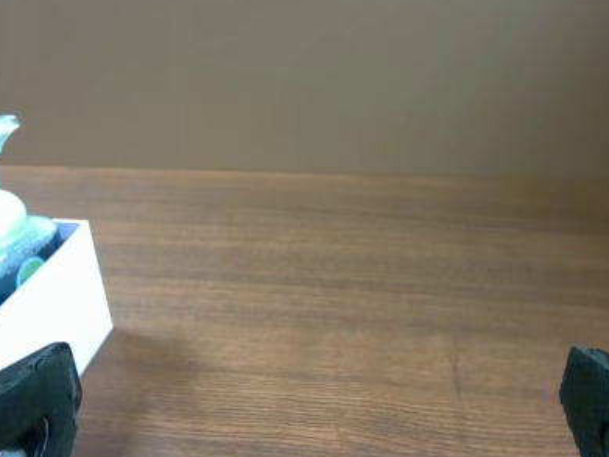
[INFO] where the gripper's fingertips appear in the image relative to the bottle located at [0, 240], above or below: below
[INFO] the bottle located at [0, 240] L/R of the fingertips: left
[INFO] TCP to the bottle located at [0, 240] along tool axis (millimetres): 167
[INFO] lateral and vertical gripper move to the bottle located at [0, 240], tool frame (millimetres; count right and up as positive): [-186, -73]
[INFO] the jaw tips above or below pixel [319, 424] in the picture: above
